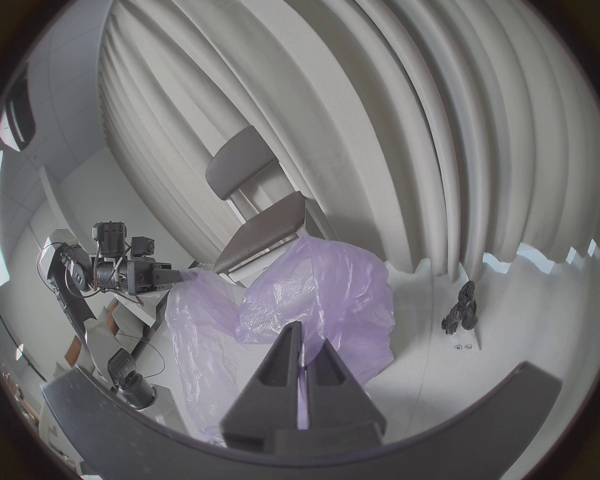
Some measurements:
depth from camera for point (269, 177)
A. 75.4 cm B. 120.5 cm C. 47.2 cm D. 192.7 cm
A.
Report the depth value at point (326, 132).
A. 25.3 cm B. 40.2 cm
B.
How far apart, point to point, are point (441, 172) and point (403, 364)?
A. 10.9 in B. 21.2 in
B.
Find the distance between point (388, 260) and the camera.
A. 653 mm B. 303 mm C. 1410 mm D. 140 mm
A.
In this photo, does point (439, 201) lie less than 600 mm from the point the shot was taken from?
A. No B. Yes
B.
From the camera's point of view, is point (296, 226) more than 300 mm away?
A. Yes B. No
A.
